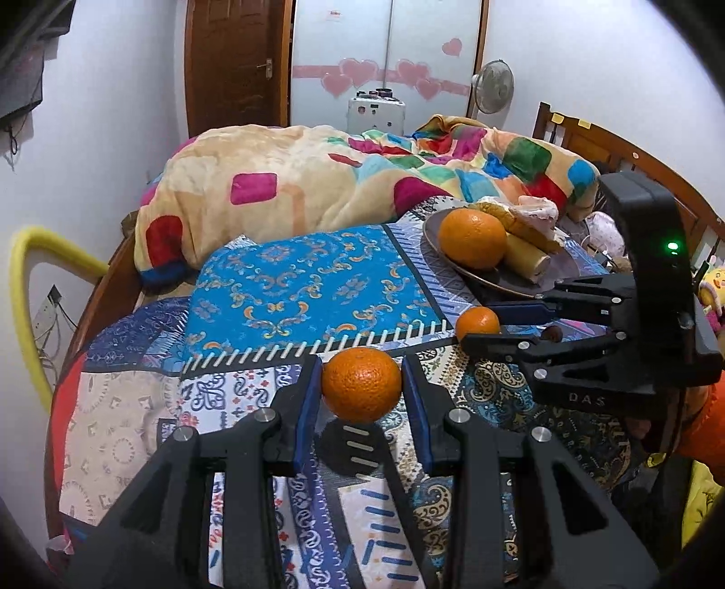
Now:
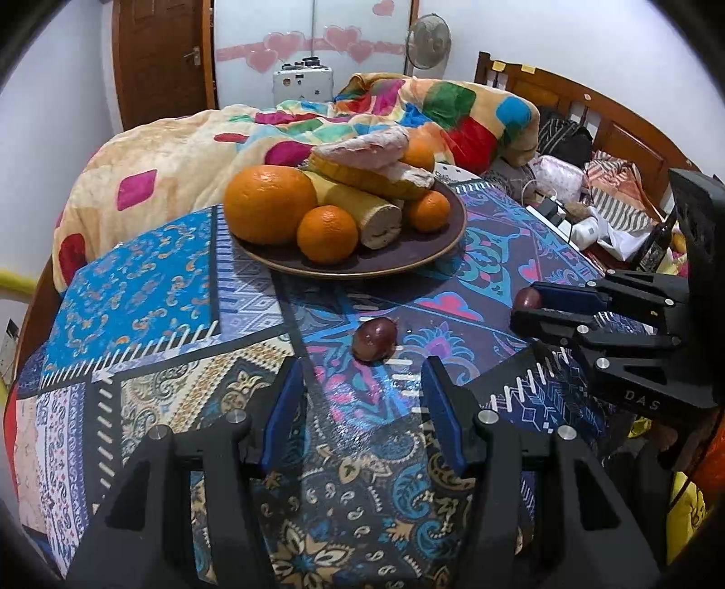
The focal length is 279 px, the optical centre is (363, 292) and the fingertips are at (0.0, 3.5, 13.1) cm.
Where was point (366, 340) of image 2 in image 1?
[551, 338]
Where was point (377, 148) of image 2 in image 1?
[551, 219]
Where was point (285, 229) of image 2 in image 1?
[494, 261]
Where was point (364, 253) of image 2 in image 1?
[532, 285]
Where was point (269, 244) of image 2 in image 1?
[480, 269]
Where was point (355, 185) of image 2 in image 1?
[523, 238]
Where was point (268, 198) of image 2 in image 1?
[491, 237]
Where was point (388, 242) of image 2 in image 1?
[539, 279]
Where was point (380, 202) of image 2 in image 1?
[541, 253]
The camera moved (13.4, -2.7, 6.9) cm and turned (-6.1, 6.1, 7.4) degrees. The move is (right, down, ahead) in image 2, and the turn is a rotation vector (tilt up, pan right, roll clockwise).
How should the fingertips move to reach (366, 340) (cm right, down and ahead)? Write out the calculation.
Match in image 1: (551, 338)
Lens distortion: too large to triangulate
Estimated depth ≈ 13.8 cm
Right of the camera = (x - centre x) × depth / focal length = (366 - 363) × 13.8 / 279 = 0.1 cm
Down from the camera = (y - centre y) × depth / focal length = (340 - 292) × 13.8 / 279 = 2.4 cm
From the fingertips = (right, down, depth) - fingertips = (0.1, 2.4, 13.8) - (0.0, 3.5, 13.1) = (0.1, -1.1, 0.7) cm
Is that point where the fingertips would close? maybe
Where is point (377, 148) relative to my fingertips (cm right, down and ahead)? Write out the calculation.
Match in image 1: (551, 219)
Lens distortion: too large to triangulate
Estimated depth ≈ 15.3 cm
Right of the camera ≈ 0.8 cm
Down from the camera ≈ -8.7 cm
From the fingertips = (right, down, depth) - fingertips = (0.8, -8.7, 15.3) - (0.0, 3.5, 13.1) = (0.8, -12.2, 2.2) cm
Is that point where the fingertips would close? no
